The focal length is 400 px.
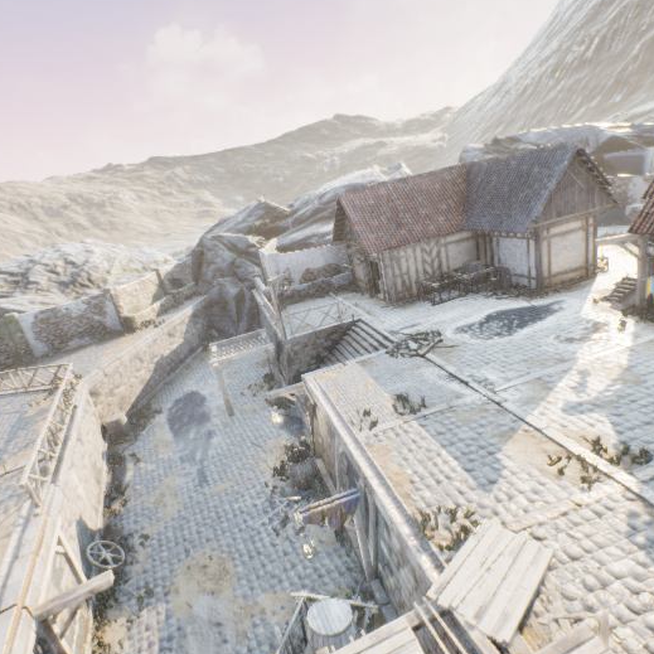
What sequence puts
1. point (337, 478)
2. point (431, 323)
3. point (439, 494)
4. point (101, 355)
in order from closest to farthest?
point (439, 494), point (337, 478), point (431, 323), point (101, 355)

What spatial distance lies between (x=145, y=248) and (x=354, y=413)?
37.9 metres

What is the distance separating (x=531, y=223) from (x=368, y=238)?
282 inches

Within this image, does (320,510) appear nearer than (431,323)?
Yes

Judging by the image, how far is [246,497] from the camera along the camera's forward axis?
14466mm

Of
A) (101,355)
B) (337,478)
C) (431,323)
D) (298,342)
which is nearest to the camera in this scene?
(337,478)

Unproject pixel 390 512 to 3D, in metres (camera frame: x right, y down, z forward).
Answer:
(1.26, 3.77, 8.34)

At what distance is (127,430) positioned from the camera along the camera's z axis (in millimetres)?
20281

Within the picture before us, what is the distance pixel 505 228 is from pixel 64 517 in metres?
19.7

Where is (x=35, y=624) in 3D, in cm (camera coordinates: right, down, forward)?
(-589, 600, 786)

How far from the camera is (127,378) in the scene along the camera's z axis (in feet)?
73.4

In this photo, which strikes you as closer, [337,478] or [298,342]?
[337,478]

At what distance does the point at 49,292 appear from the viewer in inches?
1195

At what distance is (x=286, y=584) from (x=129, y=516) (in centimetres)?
724

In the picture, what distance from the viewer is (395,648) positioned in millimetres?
5804

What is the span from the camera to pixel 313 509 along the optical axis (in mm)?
9154

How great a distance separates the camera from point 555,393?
445 inches

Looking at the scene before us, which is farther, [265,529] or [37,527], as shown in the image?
[265,529]

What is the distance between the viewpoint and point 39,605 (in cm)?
809

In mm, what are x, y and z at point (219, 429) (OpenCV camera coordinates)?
(-5228, 4933, 19271)

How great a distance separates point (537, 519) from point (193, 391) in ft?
66.4

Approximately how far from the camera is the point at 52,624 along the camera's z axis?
26.8 feet

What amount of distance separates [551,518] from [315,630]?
491 centimetres
